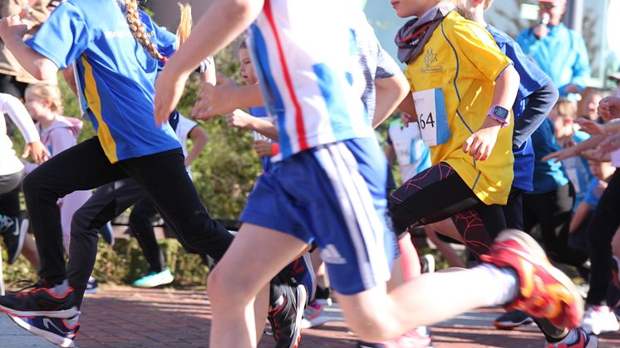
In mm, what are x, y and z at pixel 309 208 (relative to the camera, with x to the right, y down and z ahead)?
(-1, 104, 5629)

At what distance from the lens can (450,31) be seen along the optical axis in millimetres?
8594

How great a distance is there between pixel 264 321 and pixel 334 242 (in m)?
2.66

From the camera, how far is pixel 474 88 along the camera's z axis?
8727 millimetres

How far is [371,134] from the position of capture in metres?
5.88

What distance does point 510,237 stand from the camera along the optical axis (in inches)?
277

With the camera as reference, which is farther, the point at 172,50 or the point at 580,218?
the point at 580,218

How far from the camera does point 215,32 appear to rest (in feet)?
17.4

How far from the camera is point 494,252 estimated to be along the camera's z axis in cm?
685

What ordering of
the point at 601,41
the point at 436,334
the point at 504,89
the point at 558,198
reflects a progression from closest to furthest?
1. the point at 504,89
2. the point at 436,334
3. the point at 558,198
4. the point at 601,41

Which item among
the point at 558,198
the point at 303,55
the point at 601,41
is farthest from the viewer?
the point at 601,41

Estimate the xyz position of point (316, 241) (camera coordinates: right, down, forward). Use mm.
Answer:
(19, 204, 5723)

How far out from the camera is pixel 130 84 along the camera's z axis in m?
8.62

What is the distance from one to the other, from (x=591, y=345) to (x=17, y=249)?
555cm

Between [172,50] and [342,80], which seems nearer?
[342,80]

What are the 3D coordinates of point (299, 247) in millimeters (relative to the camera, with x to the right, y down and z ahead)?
(-33, 232, 5918)

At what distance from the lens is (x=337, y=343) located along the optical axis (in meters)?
10.7

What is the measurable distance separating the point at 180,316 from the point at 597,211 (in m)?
3.00

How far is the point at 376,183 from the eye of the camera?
5.78m

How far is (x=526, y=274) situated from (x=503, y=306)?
0.14m

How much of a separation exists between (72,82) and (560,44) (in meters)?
7.01

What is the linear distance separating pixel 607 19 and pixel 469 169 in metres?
15.4

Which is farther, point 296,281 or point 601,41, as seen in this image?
point 601,41
